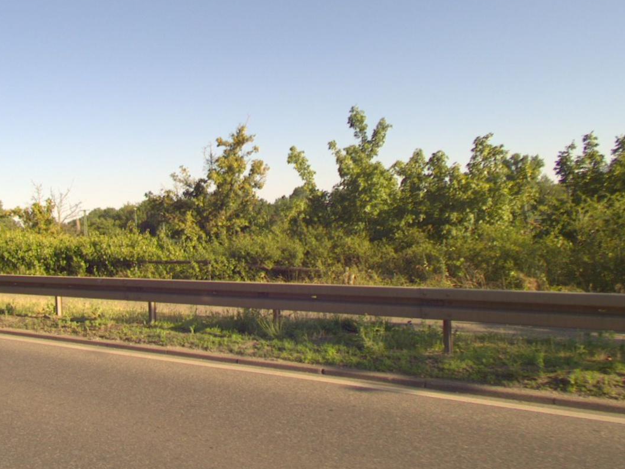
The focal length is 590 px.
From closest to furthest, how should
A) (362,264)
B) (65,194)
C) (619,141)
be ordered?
(362,264) < (619,141) < (65,194)

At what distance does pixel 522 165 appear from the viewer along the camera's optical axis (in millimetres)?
11986

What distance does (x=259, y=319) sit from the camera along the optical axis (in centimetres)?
770

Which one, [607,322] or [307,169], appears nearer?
[607,322]

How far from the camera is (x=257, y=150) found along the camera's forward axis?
1554 cm

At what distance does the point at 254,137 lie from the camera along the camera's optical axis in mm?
15551

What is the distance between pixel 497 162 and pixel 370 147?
371cm

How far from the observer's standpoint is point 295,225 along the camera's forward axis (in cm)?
1317

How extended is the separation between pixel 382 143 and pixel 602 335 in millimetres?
8910

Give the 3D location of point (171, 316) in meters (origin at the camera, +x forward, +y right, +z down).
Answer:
(9.22, -2.25, 1.28)

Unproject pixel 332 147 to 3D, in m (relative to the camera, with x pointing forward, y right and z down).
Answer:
(13.93, 0.43, -1.97)

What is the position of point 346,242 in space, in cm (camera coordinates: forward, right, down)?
(1206, 64, 16)

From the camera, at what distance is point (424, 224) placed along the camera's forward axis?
12.2 meters

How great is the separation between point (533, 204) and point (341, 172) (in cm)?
425

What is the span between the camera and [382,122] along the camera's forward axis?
14724 millimetres

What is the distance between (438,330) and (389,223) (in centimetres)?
628

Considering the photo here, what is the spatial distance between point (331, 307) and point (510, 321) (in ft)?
5.62

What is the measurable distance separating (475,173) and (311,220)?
3.90 metres

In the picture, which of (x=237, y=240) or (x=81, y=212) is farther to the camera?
(x=81, y=212)

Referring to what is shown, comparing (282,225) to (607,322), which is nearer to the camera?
(607,322)

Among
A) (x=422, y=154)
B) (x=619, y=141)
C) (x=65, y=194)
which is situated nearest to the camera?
(x=422, y=154)

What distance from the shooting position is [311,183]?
14099mm

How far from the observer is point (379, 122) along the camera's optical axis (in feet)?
48.4
